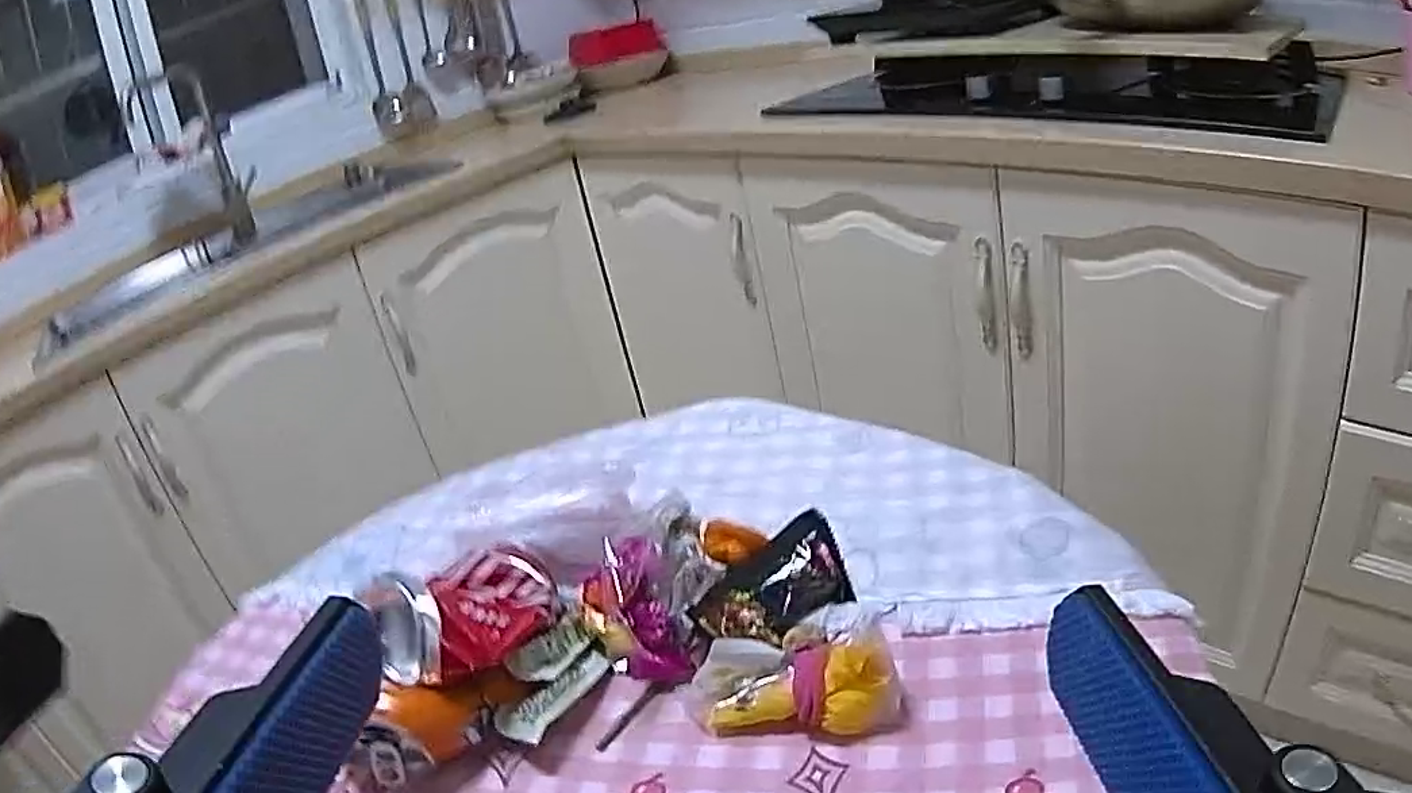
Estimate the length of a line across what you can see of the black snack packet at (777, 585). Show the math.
Real size ≈ 7.9 cm
Opposite edges: (700, 630), (838, 550)
Size in the image = √((838 - 700)² + (630 - 550)²) = 160 px
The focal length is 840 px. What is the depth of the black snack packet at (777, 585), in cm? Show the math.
Distance from the camera = focal length × real size / size in the image = 840 × 7.9 / 160 = 41.5 cm
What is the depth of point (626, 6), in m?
2.01
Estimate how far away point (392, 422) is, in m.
1.30
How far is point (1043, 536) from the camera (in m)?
0.40
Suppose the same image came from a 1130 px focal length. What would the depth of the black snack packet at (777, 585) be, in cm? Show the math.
Distance from the camera = focal length × real size / size in the image = 1130 × 7.9 / 160 = 55.8 cm
